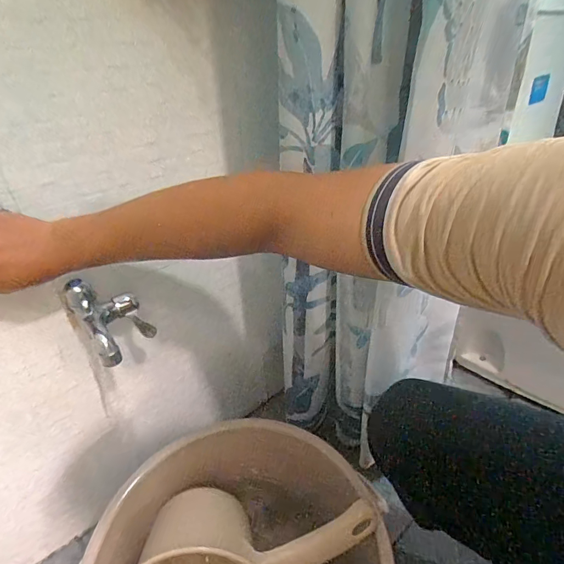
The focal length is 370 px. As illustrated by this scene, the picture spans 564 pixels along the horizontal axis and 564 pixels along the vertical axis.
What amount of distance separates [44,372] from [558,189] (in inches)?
22.09

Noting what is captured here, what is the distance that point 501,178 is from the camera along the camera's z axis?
19.5 cm

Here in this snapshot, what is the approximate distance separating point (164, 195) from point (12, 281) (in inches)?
6.63

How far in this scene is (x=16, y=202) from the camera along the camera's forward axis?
39.7cm

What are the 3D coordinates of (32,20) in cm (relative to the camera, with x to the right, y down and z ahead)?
(-23.9, -25.0, 35.4)

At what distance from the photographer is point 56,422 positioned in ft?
1.727

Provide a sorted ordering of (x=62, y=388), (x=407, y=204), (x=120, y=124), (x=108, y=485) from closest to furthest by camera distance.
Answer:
1. (x=407, y=204)
2. (x=120, y=124)
3. (x=62, y=388)
4. (x=108, y=485)

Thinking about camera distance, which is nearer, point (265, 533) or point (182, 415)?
point (265, 533)

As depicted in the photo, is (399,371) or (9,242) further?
(399,371)

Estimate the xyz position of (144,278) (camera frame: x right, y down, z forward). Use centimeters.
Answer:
(-20.0, -0.4, 53.9)

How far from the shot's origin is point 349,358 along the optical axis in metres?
0.556

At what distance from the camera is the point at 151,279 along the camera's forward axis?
54.4cm

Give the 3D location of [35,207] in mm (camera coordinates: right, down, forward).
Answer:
(-270, -82, 408)

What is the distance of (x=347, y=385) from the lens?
576 mm

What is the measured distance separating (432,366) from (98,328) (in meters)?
0.491

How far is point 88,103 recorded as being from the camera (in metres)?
0.403

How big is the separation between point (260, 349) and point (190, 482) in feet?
1.018

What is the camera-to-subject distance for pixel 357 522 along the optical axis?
367mm

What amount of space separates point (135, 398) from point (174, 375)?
2.77 inches

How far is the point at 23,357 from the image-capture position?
461 millimetres

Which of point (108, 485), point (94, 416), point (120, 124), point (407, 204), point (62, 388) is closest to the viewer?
point (407, 204)

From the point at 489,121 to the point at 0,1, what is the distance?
505 millimetres

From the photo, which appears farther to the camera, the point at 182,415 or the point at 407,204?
the point at 182,415
